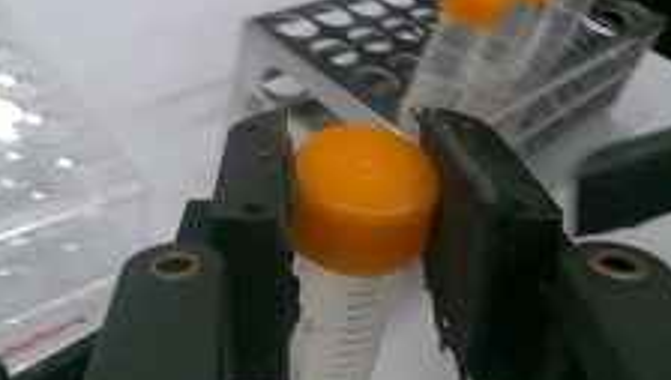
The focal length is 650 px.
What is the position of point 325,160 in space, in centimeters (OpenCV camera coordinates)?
(-0.2, -0.4, 9.5)

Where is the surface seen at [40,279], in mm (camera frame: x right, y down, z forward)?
(-90, 27, 192)

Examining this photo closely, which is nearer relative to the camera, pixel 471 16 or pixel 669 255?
pixel 471 16

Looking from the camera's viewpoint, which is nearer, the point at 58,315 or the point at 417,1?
the point at 58,315

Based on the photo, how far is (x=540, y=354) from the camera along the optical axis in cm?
7.7

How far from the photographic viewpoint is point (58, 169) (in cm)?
19.2

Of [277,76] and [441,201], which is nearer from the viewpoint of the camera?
[441,201]

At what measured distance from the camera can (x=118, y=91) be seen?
0.34 metres

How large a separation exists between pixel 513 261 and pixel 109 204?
0.14 metres

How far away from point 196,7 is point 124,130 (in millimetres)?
140

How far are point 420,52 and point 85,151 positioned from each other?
15.4cm

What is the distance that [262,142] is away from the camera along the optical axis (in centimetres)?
9.1

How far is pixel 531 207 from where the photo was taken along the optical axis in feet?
0.25

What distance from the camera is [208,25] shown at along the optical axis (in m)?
0.41

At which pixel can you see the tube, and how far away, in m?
[334,366], 0.103 m

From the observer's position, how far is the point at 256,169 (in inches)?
3.33

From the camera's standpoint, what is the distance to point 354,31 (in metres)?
0.29

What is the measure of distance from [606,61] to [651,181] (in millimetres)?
198
